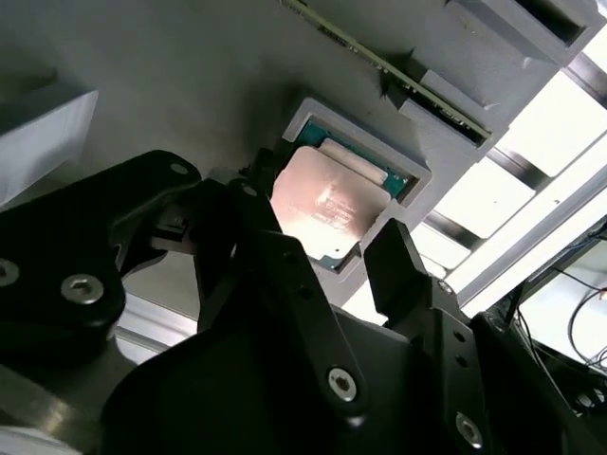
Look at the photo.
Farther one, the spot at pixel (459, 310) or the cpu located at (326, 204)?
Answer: It would be the cpu located at (326, 204).
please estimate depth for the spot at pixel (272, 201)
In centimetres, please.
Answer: I'd say 14.9 cm.
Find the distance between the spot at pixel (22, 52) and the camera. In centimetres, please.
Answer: About 13.3 cm from the camera.
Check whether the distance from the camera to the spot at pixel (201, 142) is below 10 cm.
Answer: no
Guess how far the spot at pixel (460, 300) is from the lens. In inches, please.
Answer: Looks like 8.1 in.
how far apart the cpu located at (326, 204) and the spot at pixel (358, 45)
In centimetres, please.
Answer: That's roughly 5.8 cm.
